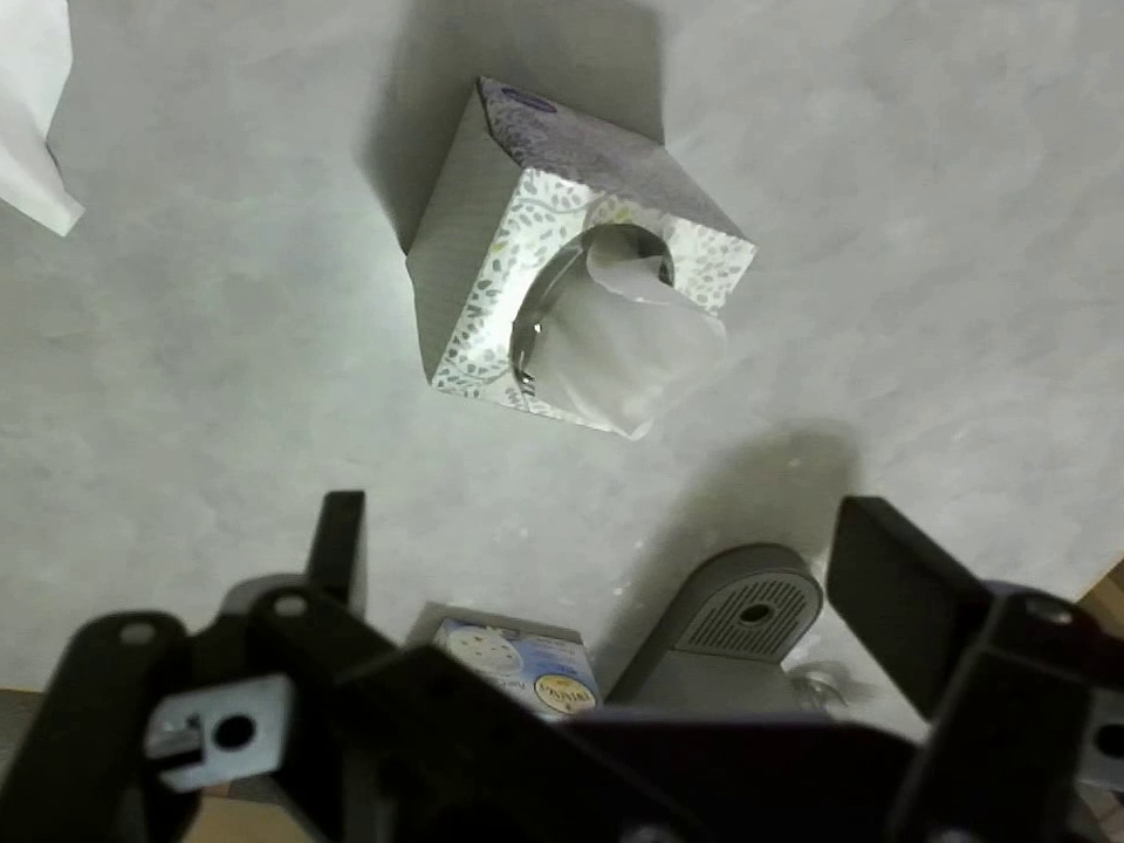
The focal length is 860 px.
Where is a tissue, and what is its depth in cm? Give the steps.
Pixel: (629, 351)
Edge pixels: (548, 262), (661, 403)
Apparent span = sqrt((661 - 548)^2 + (403 - 262)^2) = 181 px
Real span: about 7.8 cm
Depth = focal length * real span / apparent span = 860 * 7.8 / 181 = 37.1 cm
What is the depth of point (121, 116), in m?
0.444
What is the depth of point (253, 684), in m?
0.111
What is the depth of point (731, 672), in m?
0.703
